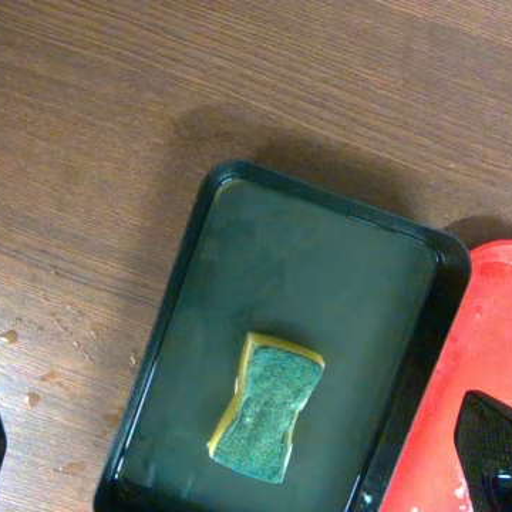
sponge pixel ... <266, 407>
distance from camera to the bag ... Bag not visible.
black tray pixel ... <202, 256>
